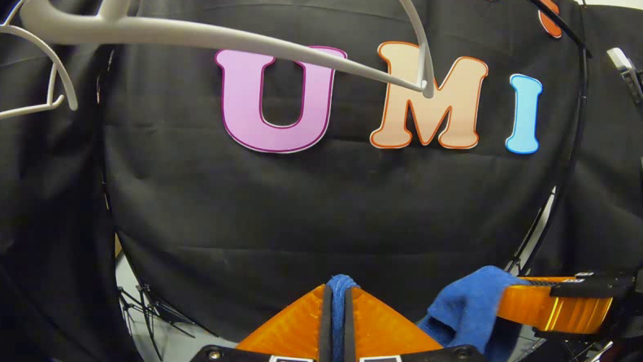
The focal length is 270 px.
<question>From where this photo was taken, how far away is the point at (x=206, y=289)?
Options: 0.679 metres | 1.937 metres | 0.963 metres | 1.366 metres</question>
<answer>0.679 metres</answer>
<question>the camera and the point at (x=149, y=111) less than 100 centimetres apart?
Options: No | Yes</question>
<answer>Yes</answer>
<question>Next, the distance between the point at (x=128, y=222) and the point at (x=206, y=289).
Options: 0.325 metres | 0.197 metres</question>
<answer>0.325 metres</answer>
